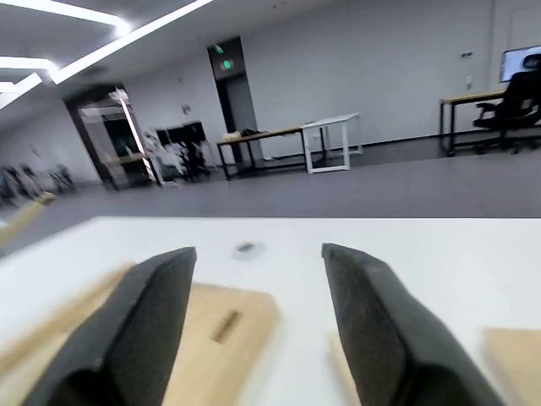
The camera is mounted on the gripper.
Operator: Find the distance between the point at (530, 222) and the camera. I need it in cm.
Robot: 31.5
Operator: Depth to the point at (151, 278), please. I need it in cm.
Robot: 6.9
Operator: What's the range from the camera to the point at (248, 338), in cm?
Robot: 21.5
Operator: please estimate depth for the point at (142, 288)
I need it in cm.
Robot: 6.5
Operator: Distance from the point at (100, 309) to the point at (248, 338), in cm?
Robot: 17.4
